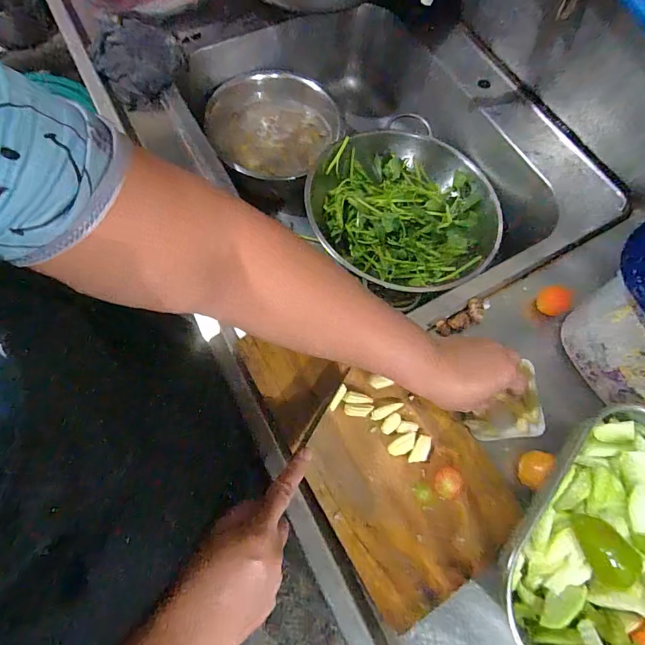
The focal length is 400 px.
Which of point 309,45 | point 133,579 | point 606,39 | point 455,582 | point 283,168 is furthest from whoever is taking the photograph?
point 309,45

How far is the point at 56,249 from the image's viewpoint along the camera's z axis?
0.695ft

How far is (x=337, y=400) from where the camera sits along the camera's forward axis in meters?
0.461

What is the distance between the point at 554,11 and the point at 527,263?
0.367 m

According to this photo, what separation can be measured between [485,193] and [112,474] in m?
0.674

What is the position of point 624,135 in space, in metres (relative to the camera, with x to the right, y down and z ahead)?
(0.450, -0.279, 0.585)

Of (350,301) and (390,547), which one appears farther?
(390,547)

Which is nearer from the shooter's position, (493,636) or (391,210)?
(493,636)

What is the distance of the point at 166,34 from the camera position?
64.1cm

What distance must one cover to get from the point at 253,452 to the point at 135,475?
4.45 inches

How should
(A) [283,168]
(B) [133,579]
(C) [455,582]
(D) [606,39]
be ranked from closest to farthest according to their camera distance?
(B) [133,579] < (C) [455,582] < (D) [606,39] < (A) [283,168]

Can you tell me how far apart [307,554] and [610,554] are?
284mm

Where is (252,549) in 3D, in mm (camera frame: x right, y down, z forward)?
(-55, 177, 332)

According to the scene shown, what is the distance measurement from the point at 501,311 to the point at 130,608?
527 mm

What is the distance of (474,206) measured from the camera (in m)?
0.709

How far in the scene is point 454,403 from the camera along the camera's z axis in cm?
41.6

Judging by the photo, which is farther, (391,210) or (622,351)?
(391,210)

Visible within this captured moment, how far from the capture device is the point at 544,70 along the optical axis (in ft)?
2.071

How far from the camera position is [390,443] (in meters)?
0.454

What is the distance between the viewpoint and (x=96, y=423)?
355 mm

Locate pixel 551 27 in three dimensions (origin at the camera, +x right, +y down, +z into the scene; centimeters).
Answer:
(34.1, -43.8, 57.0)

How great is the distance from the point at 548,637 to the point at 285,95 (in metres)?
0.875

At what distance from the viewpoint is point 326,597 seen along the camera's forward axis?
1.362 feet
